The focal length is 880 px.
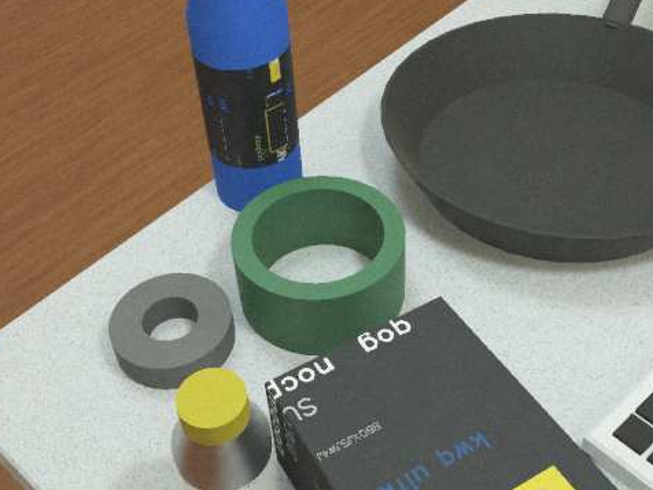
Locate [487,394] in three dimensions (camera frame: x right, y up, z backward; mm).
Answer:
(72, -66, -399)

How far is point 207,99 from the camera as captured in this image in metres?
0.53

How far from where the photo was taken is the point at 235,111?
1.729ft

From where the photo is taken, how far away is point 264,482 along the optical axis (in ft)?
1.30

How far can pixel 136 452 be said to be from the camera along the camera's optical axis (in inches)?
18.31

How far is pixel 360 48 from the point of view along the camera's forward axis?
2.10 meters

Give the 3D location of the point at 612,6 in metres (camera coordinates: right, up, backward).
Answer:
(0.215, 0.180, -0.660)

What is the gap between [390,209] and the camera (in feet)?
1.69

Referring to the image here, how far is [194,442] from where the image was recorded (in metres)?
0.37

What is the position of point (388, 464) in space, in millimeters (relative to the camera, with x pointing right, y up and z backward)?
(26, -92, -377)

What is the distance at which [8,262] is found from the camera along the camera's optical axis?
165.7cm

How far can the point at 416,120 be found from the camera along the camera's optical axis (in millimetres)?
626
